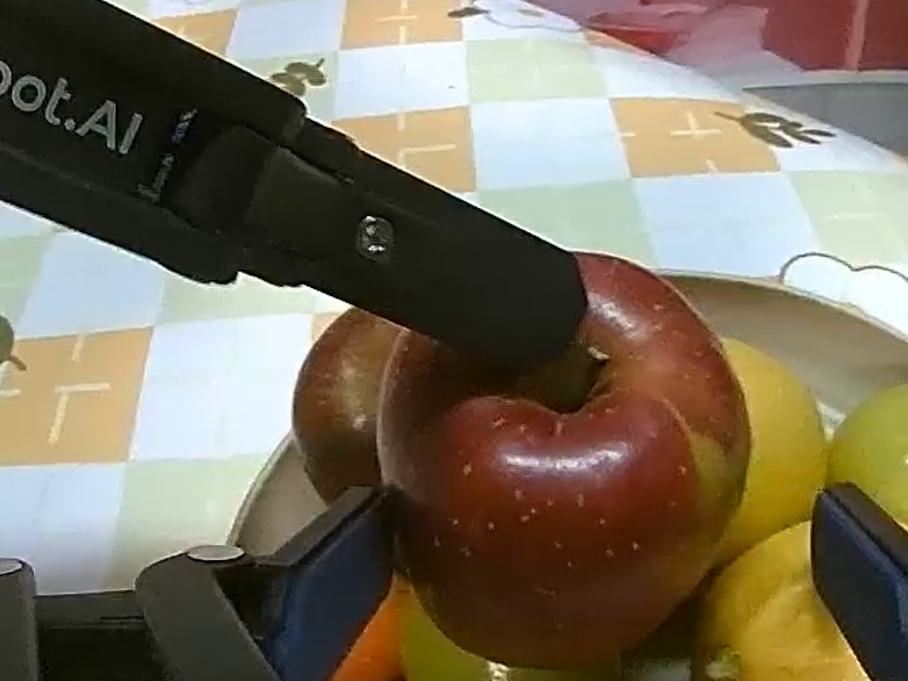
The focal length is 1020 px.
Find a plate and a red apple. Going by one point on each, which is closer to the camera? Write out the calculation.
Plate: at (842, 350), depth: about 26.7 cm
Red apple: at (555, 521), depth: about 11.7 cm
Compare the depths: 11.7 < 26.7
Closer to the camera: red apple
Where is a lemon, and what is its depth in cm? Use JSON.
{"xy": [789, 447], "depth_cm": 20.3}
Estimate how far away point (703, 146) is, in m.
0.38
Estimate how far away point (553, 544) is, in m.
0.12
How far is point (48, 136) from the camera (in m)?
0.08
